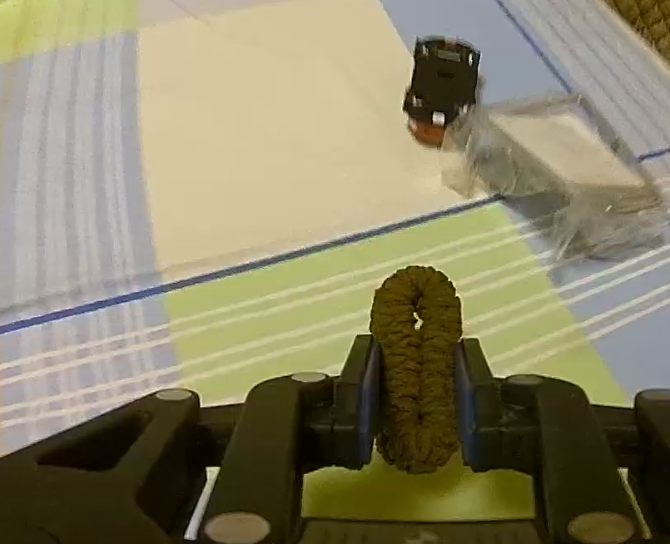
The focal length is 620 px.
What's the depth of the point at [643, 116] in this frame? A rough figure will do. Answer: ~29 centimeters
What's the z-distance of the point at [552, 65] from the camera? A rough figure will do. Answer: ~31 centimeters
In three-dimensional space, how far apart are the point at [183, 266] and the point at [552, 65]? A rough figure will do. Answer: ~22 centimeters
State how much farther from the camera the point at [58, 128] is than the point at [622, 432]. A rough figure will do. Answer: ~19 centimeters
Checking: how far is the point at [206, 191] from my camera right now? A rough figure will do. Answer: ~26 centimeters
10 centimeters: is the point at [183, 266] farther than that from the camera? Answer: yes
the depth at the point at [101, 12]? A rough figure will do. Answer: ~33 centimeters
